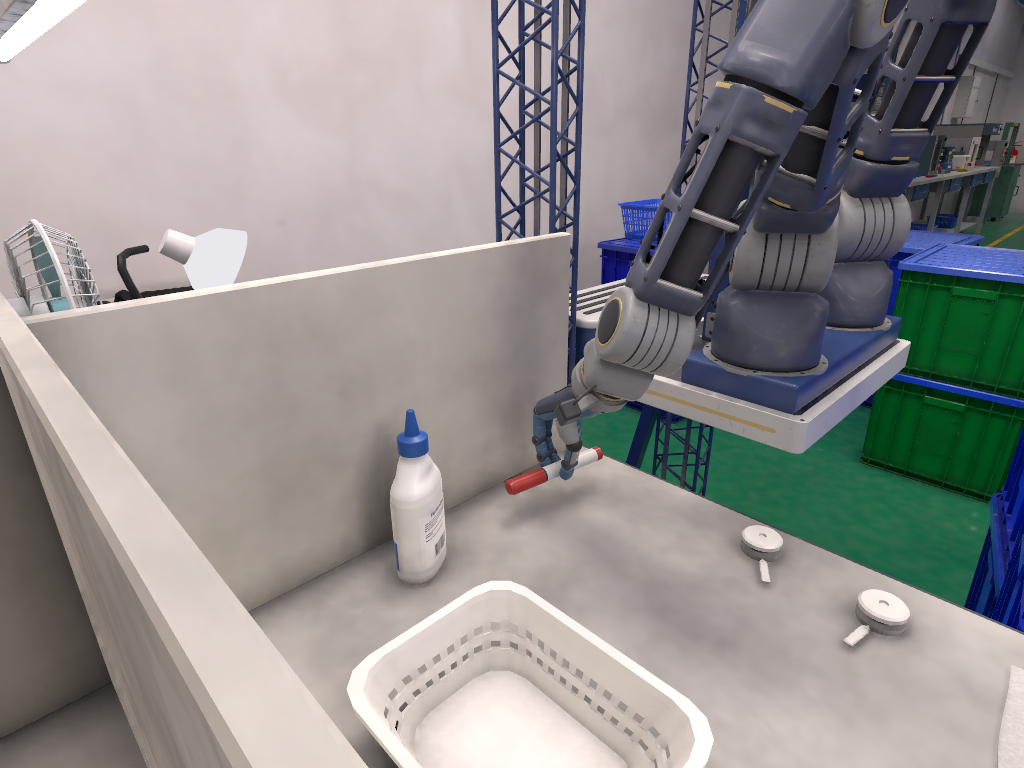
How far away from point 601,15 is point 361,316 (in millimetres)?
2882

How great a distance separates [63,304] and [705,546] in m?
0.97

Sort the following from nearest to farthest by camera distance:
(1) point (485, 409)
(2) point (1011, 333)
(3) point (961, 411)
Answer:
1. (1) point (485, 409)
2. (2) point (1011, 333)
3. (3) point (961, 411)

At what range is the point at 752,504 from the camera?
1.98 m

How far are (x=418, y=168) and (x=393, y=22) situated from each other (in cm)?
49.6

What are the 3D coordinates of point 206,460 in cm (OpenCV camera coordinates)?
(-25.1, 6.3, 49.1)

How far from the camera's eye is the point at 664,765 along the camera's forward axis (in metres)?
0.39

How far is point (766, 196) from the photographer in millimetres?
672

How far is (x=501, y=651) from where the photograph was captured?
1.607ft

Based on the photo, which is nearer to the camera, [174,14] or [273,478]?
[273,478]

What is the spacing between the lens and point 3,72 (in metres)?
1.47

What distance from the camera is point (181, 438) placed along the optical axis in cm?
47.2

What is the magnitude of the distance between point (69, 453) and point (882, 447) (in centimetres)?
247.6

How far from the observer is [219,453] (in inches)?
19.56

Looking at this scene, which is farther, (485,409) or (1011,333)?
(1011,333)

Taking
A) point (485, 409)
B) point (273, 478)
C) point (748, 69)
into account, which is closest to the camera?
point (748, 69)

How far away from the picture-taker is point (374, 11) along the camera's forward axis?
207.1cm

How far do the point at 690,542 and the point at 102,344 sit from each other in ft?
1.86

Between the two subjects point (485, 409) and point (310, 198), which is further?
point (310, 198)

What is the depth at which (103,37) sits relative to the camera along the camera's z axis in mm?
1585

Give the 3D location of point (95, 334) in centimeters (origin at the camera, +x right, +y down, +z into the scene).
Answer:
(-28.8, -3.4, 41.4)

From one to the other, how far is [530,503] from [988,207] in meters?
10.35

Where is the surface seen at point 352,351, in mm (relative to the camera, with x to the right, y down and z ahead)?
(-149, -30, 560)
